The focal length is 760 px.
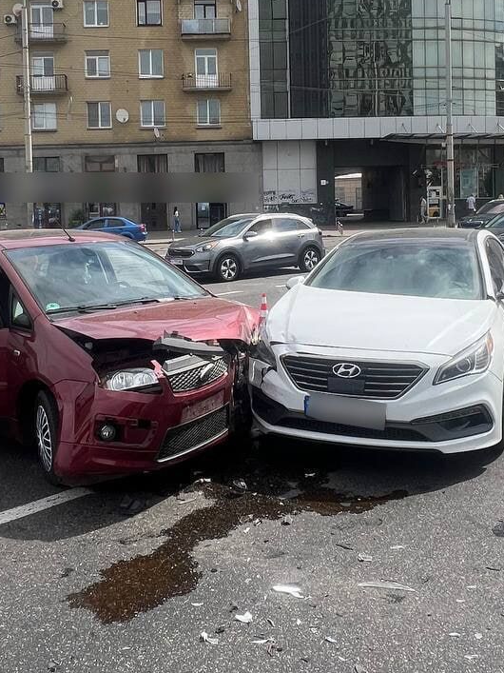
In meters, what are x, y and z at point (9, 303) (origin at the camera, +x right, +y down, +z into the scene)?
(-1.62, -0.23, 5.01)

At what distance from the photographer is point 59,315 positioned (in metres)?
4.80

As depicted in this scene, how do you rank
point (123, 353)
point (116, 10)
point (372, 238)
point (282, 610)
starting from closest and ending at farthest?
point (282, 610) → point (123, 353) → point (372, 238) → point (116, 10)

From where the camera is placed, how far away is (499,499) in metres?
4.54

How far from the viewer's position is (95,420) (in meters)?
4.21

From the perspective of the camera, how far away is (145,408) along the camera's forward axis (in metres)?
4.26

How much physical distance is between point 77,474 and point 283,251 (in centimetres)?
1366

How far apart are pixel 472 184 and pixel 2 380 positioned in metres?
44.7

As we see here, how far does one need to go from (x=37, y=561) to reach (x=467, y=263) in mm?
3929

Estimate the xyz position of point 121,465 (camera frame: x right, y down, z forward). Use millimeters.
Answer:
(-726, 701, 4311)

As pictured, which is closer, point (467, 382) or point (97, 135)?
point (467, 382)

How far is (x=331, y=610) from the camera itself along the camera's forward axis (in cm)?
337

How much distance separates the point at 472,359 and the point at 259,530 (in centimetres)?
171

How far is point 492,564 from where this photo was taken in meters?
3.76

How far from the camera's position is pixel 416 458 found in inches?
206

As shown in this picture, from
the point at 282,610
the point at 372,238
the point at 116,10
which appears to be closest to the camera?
the point at 282,610

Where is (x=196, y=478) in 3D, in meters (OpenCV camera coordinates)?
(-0.35, 0.87, 4.91)

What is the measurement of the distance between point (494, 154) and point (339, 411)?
45736mm

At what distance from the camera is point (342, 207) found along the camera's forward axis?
164 ft

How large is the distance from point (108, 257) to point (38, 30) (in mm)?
38847

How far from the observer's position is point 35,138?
1601 inches

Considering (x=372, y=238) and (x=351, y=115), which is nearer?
(x=372, y=238)
